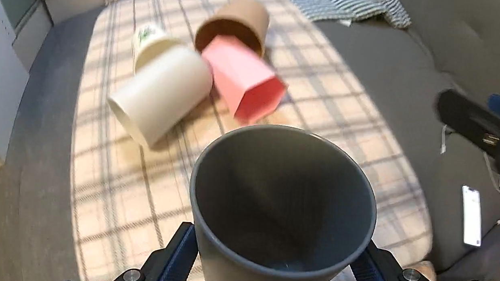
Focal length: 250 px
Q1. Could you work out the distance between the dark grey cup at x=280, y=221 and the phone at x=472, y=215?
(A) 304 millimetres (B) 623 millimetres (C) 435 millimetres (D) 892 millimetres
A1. B

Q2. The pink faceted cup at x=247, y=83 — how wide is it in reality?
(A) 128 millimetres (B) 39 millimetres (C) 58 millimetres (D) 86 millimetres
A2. C

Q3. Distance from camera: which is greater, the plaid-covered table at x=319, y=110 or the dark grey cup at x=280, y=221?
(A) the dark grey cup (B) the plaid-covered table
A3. B

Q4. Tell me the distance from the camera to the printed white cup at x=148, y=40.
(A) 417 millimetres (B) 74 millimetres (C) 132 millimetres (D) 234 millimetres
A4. D

